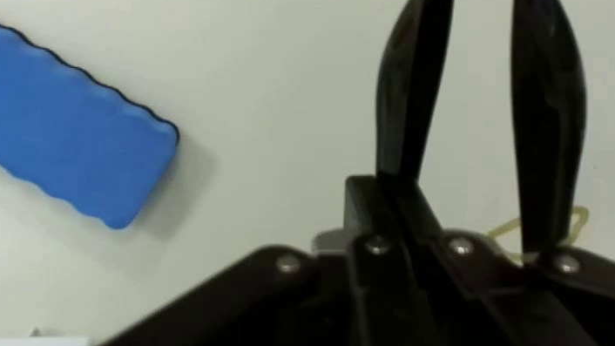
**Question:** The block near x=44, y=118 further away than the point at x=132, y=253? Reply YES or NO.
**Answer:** NO

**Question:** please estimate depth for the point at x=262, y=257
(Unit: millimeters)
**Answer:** about 122 millimeters

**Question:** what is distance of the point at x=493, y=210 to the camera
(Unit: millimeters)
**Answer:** about 325 millimeters

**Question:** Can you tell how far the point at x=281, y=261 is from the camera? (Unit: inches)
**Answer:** about 4.7 inches

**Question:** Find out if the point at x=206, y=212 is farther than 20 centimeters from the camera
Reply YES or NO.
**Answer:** YES

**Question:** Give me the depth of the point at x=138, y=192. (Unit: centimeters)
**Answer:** about 28.1 centimeters

